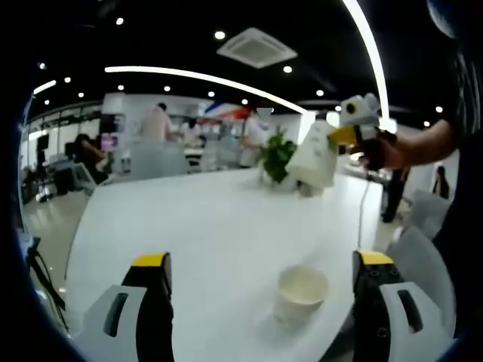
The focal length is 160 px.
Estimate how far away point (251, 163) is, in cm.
179.7
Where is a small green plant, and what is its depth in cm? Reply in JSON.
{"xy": [276, 155], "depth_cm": 86.9}
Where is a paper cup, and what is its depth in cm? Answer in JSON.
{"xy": [300, 296], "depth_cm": 16.1}
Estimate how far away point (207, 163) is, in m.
2.437
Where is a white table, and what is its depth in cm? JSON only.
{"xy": [204, 226], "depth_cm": 48.5}
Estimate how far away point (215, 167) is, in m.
2.423
